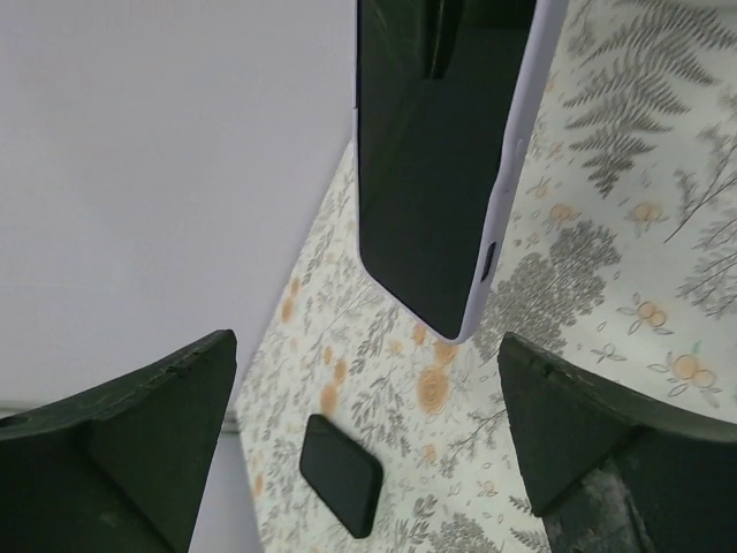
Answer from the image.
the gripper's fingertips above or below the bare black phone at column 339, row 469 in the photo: Above
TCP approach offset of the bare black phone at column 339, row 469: 3 in
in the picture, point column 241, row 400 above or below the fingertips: Below
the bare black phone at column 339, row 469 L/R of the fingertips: Left
